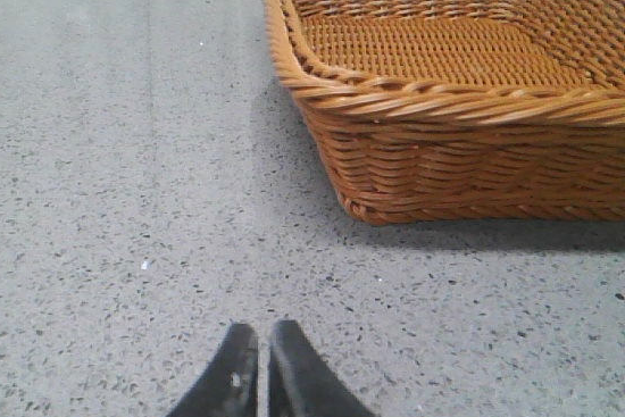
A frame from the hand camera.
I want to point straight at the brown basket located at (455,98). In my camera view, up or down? up
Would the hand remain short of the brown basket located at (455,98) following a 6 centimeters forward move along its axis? yes
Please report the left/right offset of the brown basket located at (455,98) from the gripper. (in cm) right: 6.3 centimeters
